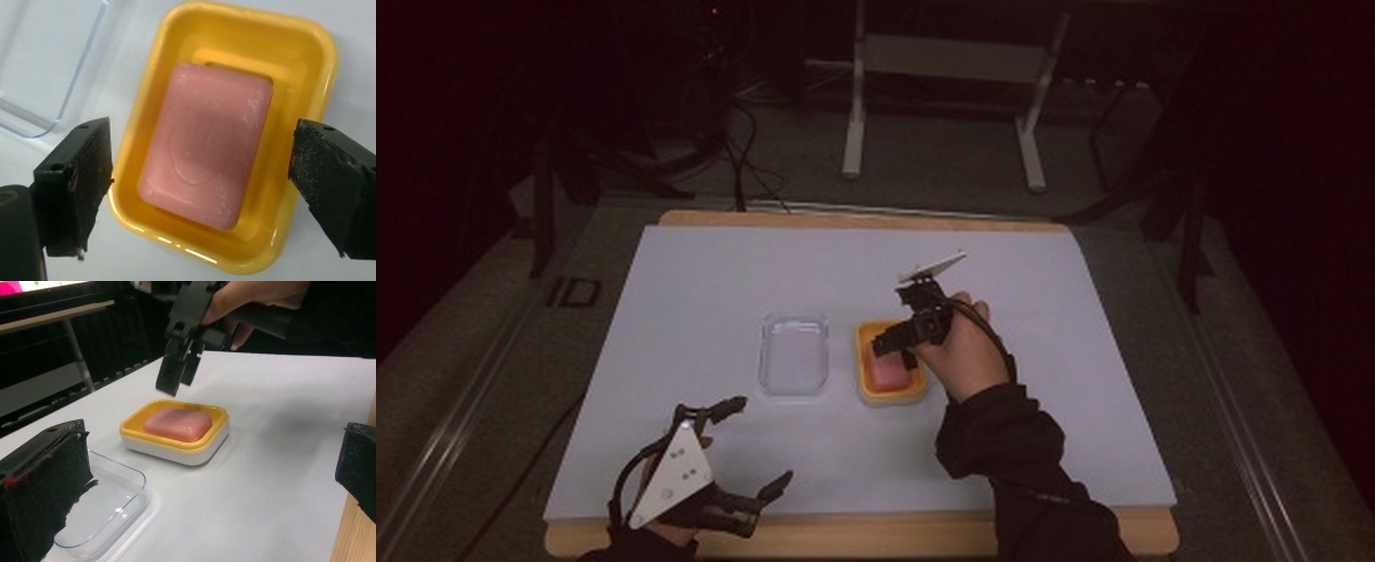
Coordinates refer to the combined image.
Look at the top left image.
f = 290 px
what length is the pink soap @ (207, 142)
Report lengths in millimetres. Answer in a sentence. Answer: End to end, the pink soap @ (207, 142) spans about 78 millimetres.
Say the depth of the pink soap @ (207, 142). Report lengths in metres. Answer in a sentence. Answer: The pink soap @ (207, 142) appears at a camera distance of 0.141 metres.
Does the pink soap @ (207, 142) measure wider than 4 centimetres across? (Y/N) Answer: Y
